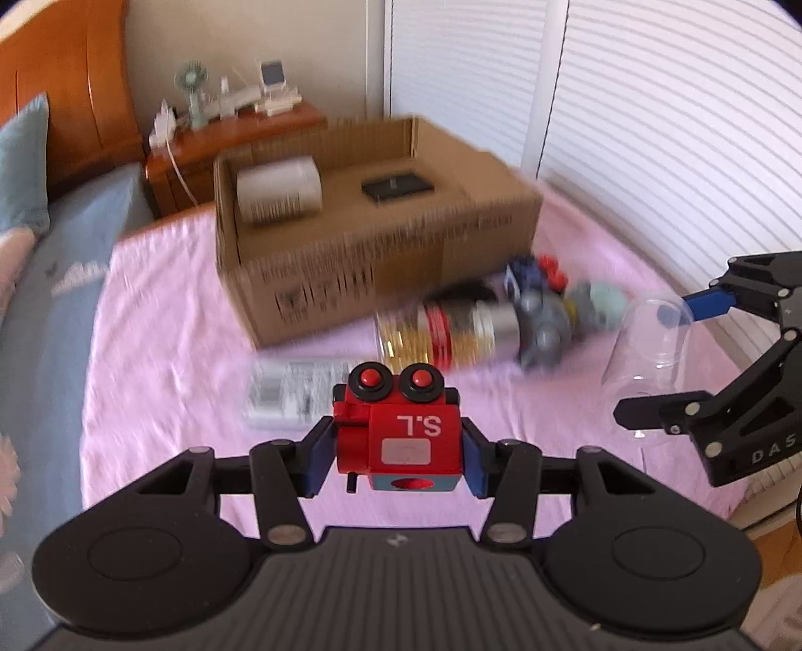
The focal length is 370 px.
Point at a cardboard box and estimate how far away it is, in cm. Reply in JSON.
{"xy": [355, 258], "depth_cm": 23.7}
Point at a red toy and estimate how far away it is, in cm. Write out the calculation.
Position in the image: (399, 425)
Opposite edges: (397, 375), (399, 490)
Size in the image = sqrt((399 - 397)**2 + (490 - 375)**2) = 115 px
True size ~ 4.4 cm
Depth = focal length * true size / size in the image = 370 * 4.4 / 115 = 14.2 cm
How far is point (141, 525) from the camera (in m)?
0.053
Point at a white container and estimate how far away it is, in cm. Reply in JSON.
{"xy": [274, 191], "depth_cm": 32.5}
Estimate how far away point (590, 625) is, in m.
0.035
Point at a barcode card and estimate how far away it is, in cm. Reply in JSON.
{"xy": [288, 392], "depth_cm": 23.2}
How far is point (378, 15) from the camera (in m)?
0.913
